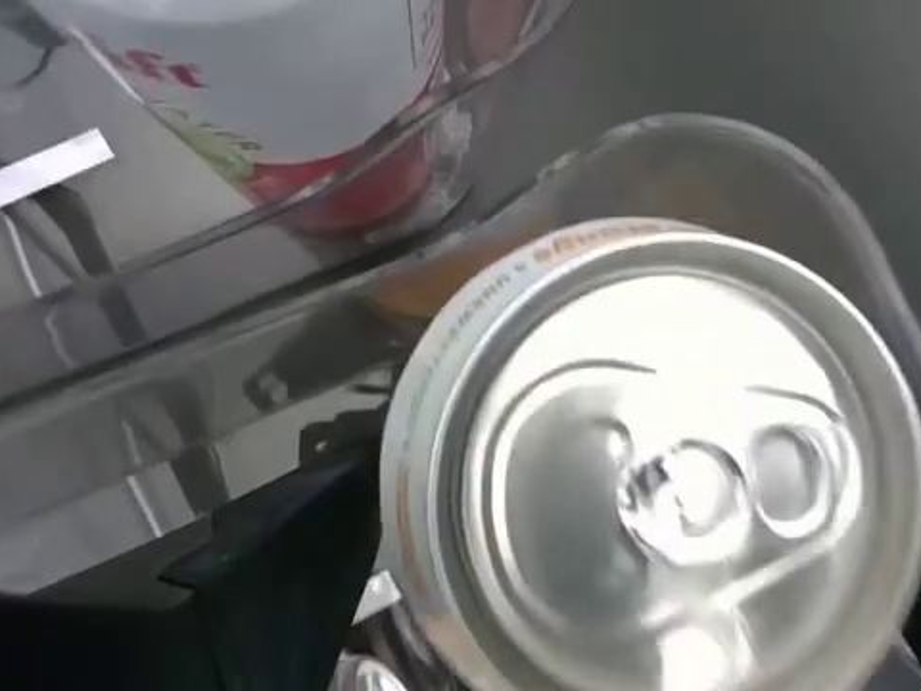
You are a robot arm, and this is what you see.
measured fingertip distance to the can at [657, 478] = 1.4 inches
